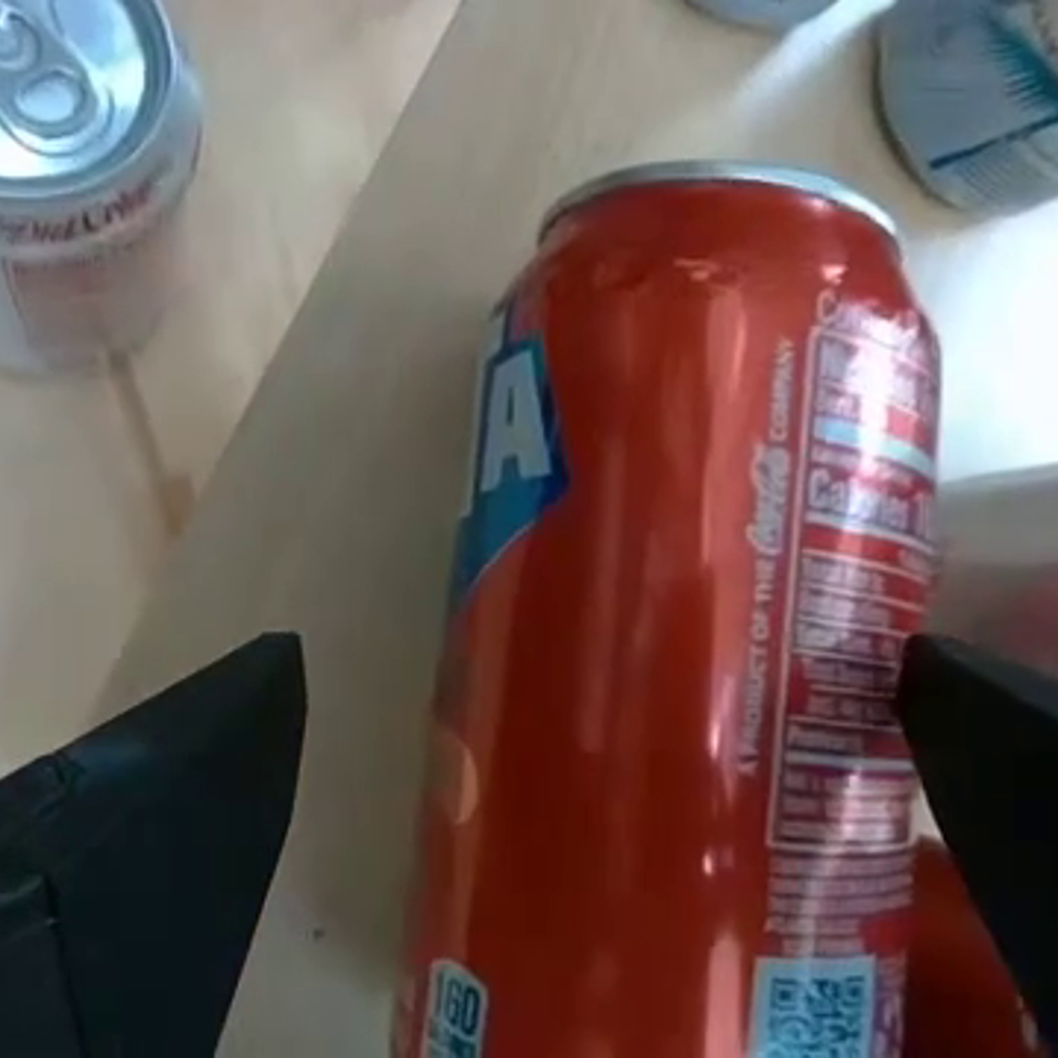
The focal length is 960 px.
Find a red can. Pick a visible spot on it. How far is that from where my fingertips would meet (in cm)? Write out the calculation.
Where the fingertips would meet: at (632, 680), depth ≈ 10.9 cm
Red can: at (665, 891), depth ≈ 9.5 cm
Forward = object depth - fingertip depth = 9.5 - 10.9 = -1.4 cm
Right of the fingertips ≈ 0.2 cm
Down from the fingertips ≈ 1.9 cm
Distance = √(forward² + right² + down²) = √((-1.4)² + 0.2² + 1.9²) = 2.4 cm
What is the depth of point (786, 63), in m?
0.198
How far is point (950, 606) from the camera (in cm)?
16.3
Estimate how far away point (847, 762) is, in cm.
10.2
